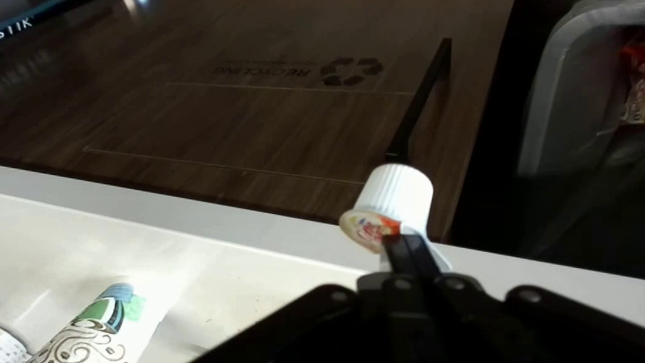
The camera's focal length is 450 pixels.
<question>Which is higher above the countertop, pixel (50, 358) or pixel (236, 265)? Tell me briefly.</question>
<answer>Pixel (50, 358) is higher.</answer>
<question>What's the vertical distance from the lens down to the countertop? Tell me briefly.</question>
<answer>It's 7.0 inches up.</answer>
